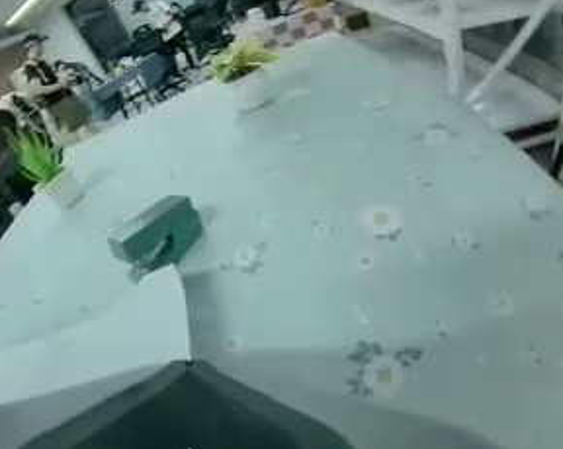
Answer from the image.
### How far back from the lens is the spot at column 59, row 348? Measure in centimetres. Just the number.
15.6

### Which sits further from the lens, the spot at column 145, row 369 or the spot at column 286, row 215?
spot at column 286, row 215

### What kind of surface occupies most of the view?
It is a table covered with a pale, flower-patterned tablecloth.

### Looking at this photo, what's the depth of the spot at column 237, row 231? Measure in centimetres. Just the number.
19.5

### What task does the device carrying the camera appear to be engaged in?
It appears to be approaching or handling a small green box-shaped object.

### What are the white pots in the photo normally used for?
Holding plants.

